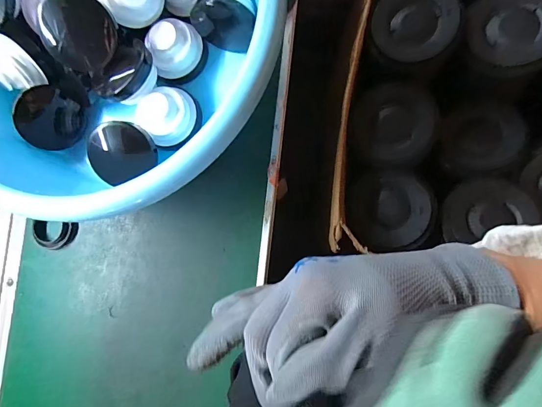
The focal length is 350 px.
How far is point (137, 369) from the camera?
0.43 meters

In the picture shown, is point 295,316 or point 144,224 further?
point 144,224

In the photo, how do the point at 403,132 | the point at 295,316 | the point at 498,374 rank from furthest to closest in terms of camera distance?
1. the point at 403,132
2. the point at 295,316
3. the point at 498,374

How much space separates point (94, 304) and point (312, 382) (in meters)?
0.37

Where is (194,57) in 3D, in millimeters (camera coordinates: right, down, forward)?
(-92, -177, 419)

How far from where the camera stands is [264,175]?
42.0 centimetres

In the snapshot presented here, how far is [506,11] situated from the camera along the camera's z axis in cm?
44.3

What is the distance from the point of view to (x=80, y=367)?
1.460ft

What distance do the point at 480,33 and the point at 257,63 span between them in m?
0.35

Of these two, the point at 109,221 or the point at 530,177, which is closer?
the point at 109,221

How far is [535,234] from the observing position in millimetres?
226

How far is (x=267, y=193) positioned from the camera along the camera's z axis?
417mm

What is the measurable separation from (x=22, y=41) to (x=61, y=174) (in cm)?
15.5

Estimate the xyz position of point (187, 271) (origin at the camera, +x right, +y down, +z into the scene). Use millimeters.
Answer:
(-104, 86, 432)

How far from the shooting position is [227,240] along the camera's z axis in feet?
1.40

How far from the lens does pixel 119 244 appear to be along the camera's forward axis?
0.44 meters

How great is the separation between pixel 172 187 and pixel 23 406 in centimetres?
39.1

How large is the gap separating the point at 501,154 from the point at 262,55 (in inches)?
16.01

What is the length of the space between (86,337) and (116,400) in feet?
0.29

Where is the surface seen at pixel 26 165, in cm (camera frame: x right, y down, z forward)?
(-28.9, -4.5, 40.8)

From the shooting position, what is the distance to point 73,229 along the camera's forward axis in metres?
0.45

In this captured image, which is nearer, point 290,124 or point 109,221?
point 109,221

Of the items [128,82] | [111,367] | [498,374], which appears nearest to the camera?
[498,374]
